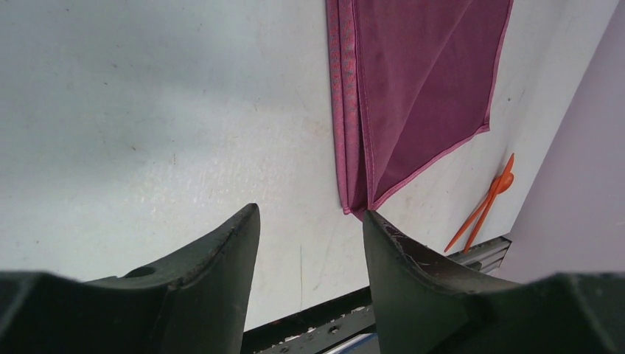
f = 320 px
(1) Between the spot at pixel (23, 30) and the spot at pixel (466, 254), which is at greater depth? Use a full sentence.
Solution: Ranking the spot at pixel (23, 30) and the spot at pixel (466, 254) by depth, the farther comes out as the spot at pixel (466, 254).
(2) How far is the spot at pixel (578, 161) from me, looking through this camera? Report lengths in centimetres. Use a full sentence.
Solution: Relative to the camera, the spot at pixel (578, 161) sits at a depth of 69.1 cm.
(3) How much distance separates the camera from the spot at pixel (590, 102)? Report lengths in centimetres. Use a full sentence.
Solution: The range from the camera to the spot at pixel (590, 102) is 67.6 cm.
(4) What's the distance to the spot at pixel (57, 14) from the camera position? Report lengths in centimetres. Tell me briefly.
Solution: The depth of the spot at pixel (57, 14) is 11.3 cm.
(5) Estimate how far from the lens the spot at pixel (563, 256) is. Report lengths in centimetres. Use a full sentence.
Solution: Relative to the camera, the spot at pixel (563, 256) sits at a depth of 71.3 cm.
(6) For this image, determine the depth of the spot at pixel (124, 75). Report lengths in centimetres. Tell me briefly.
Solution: The spot at pixel (124, 75) sits 13.3 cm from the camera.
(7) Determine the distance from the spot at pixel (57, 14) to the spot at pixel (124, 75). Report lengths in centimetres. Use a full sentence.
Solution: The spot at pixel (57, 14) and the spot at pixel (124, 75) sit about 2.8 cm from each other.
